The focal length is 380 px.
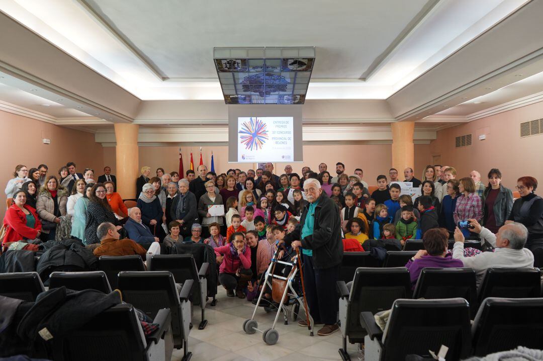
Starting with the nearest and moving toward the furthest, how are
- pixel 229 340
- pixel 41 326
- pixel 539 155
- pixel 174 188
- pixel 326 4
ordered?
pixel 41 326, pixel 229 340, pixel 326 4, pixel 174 188, pixel 539 155

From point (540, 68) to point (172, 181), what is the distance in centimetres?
633

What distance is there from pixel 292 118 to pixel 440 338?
7448mm

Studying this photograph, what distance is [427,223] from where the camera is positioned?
5.29 meters

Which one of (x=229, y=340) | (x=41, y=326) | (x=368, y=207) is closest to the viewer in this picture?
(x=41, y=326)

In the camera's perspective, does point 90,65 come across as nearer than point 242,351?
No

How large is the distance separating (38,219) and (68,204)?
1.52 feet

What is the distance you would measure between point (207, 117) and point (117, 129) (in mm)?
2299

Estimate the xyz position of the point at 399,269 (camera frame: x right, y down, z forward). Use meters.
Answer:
(0.96, 0.66, 2.86)

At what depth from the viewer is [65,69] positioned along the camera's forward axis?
618cm

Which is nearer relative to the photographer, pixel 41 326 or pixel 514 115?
pixel 41 326

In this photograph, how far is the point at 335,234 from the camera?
379 centimetres

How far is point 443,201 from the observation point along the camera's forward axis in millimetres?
6098

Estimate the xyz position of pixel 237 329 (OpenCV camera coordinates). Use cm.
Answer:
(-36, 158, 406)

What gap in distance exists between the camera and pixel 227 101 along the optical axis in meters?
8.41

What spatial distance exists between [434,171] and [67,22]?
678 centimetres

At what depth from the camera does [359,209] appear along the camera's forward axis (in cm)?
602

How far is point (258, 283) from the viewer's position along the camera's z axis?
4.55 m

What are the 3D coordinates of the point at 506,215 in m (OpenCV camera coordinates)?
(3.32, 0.49, 5.41)

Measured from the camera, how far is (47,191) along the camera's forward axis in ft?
20.2

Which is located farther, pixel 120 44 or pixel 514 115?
pixel 514 115

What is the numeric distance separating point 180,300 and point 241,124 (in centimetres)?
639

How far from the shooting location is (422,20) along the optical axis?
214 inches
